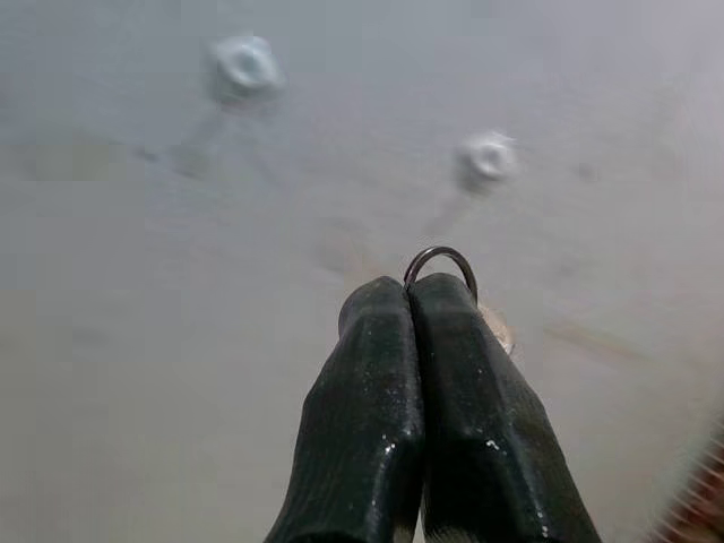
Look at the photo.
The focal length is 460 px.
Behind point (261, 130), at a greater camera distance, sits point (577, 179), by 102 millimetres.
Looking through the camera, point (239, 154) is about 451 millimetres away.
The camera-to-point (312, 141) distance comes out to 463 millimetres.
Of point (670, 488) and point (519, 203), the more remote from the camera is point (670, 488).
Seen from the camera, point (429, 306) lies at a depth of 80 millimetres.
